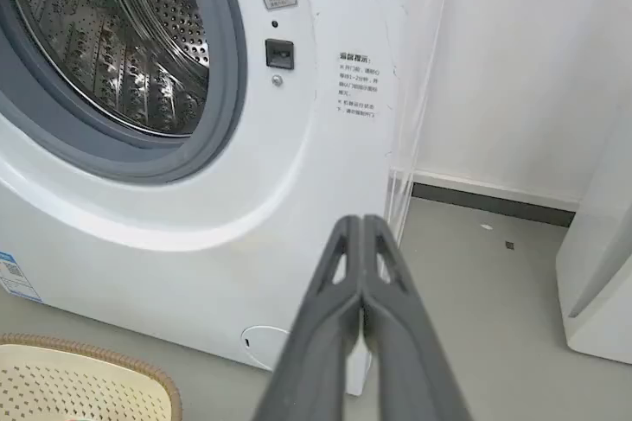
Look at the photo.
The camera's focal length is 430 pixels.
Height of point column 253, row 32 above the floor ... 496 mm
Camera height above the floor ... 591 mm
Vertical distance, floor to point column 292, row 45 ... 490 mm
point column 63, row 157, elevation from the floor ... 332 mm
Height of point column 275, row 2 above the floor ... 520 mm
